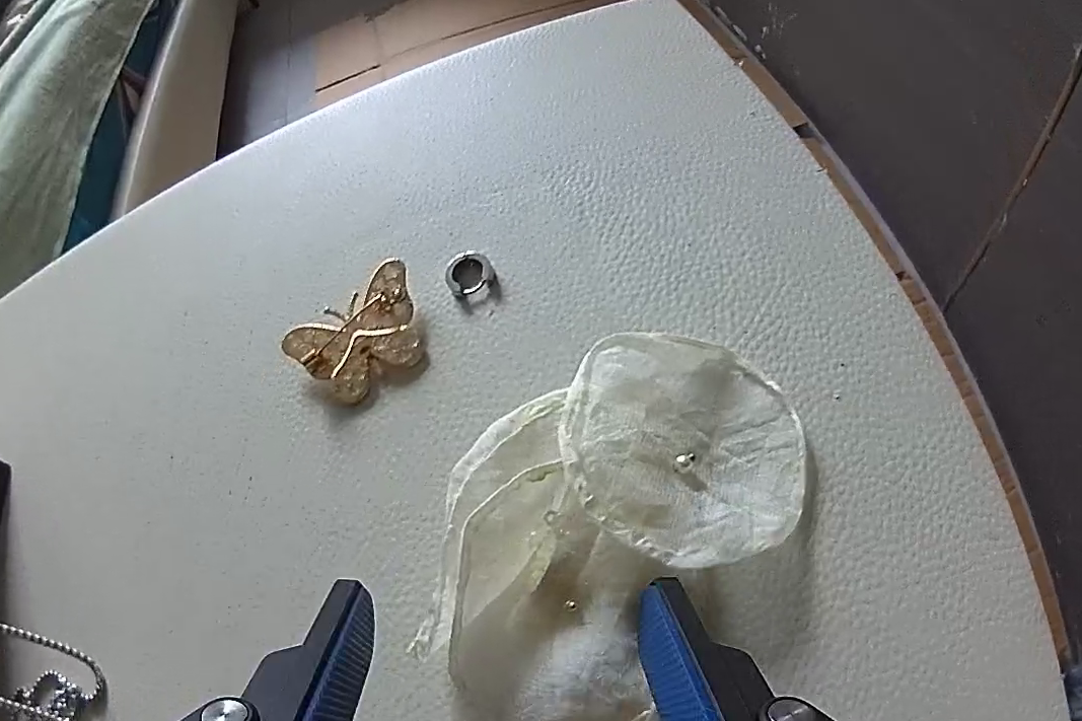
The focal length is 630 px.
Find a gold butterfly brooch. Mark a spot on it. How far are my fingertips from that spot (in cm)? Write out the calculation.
Where the fingertips would meet: at (506, 609), depth ≈ 12.9 cm
Gold butterfly brooch: at (357, 341), depth ≈ 16.2 cm
Forward = object depth − fingertip depth = 16.2 − 12.9 = 3.3 cm
Right of the fingertips ≈ -3.9 cm
Down from the fingertips ≈ -6.2 cm
Straight-line distance = √(forward² + right² + down²) = √(3.3² + (-3.9)² + (-6.2)²) = 8.0 cm
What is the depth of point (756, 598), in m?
0.120
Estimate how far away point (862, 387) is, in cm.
12.8
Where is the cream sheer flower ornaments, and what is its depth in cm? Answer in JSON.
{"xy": [653, 470], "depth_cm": 12.5}
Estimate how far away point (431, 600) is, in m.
0.139
